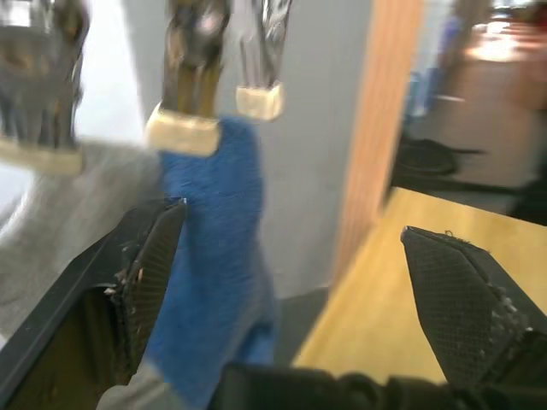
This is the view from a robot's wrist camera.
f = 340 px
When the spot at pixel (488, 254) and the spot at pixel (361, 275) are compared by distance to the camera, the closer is the spot at pixel (488, 254).
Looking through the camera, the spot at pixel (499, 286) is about 6.9 cm away.
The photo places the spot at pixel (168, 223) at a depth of 8.5 cm.
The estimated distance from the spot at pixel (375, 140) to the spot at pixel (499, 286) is 34.0 cm.
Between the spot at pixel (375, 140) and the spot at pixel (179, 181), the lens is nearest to the spot at pixel (179, 181).
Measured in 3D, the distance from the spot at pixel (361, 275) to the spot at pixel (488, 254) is 26.7 cm.
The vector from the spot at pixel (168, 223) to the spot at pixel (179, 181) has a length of 2.3 cm.
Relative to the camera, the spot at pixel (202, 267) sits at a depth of 11.4 cm.
